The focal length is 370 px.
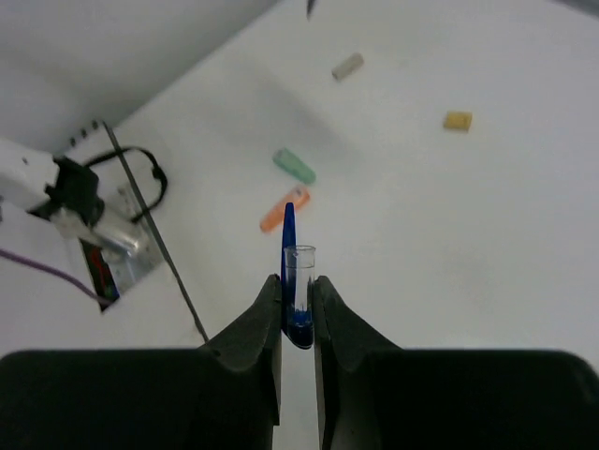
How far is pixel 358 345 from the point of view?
8.0cm

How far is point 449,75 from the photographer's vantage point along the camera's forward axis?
0.547 m

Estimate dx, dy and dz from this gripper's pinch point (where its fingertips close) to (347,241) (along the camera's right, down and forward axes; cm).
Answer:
(5.7, -0.6, 33.5)

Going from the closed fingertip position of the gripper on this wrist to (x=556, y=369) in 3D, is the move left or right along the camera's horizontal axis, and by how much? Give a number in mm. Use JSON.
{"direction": "right", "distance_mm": 26}

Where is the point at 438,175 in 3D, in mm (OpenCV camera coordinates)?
(173, -70, 483)

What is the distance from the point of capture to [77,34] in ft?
2.267

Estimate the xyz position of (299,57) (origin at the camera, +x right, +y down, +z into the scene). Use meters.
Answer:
(-0.013, -0.313, 0.670)

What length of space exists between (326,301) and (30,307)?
2.273ft

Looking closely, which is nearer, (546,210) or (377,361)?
(377,361)

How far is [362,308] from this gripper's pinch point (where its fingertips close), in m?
0.308

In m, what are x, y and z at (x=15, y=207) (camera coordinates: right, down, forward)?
(-0.593, -0.044, 0.742)

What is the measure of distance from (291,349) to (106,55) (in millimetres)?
696

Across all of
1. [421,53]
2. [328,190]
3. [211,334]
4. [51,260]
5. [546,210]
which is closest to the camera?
[546,210]

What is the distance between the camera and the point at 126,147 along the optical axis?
2.361ft

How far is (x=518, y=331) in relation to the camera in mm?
379

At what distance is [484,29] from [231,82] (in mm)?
441

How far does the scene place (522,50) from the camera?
52.5 centimetres

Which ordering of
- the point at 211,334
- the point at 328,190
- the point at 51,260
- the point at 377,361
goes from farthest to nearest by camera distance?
the point at 51,260, the point at 328,190, the point at 211,334, the point at 377,361

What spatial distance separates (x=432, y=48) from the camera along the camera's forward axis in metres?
0.580

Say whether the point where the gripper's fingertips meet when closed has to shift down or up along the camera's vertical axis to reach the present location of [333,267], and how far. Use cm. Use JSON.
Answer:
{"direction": "down", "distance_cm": 2.7}

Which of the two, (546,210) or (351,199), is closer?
(546,210)

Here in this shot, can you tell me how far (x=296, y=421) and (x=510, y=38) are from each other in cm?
60.3

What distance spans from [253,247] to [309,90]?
0.292 metres

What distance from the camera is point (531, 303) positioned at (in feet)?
1.265

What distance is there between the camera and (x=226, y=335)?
8.7 cm

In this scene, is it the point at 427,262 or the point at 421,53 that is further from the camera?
the point at 421,53

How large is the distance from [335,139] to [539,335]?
366mm
